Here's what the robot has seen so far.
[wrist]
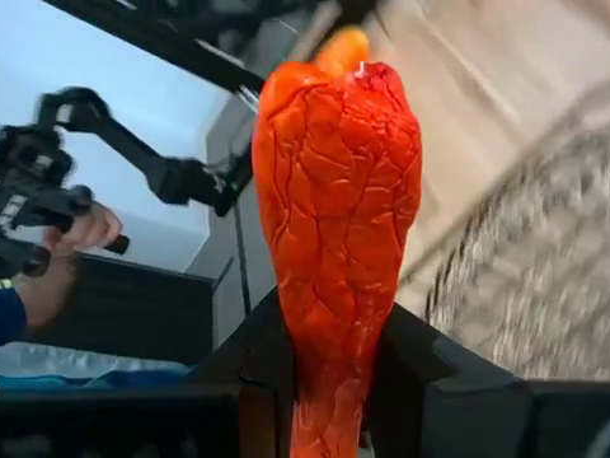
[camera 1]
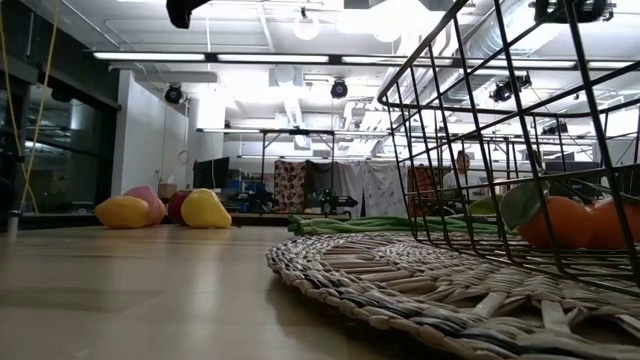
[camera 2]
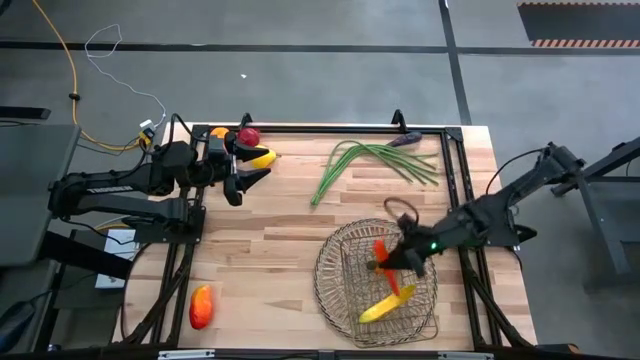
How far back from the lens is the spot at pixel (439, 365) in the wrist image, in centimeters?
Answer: roughly 6.4 centimetres
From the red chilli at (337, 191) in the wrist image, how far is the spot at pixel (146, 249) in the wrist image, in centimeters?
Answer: roughly 319.6 centimetres
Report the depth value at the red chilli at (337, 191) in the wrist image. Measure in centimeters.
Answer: roughly 7.0 centimetres
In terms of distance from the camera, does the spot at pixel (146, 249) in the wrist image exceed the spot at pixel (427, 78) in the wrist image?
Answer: yes
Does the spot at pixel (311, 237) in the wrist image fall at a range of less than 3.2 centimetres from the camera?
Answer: no
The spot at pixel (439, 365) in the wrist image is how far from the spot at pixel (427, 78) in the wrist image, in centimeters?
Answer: roughly 47.1 centimetres
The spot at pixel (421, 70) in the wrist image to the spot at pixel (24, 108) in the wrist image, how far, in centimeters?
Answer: roughly 294.1 centimetres
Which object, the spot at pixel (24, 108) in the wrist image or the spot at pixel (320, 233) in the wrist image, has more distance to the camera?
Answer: the spot at pixel (24, 108) in the wrist image
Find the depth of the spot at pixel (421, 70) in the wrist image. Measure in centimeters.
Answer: roughly 48.9 centimetres
